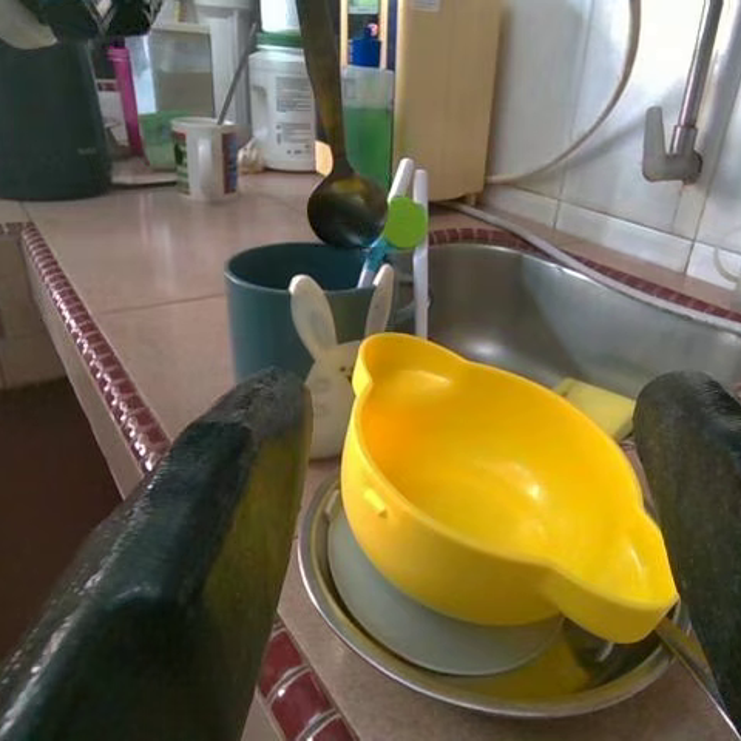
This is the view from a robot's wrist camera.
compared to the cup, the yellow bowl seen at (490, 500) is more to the right in this shot.
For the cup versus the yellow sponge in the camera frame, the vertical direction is up.
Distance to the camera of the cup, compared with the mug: farther.
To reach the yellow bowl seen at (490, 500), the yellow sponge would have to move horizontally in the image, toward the left.
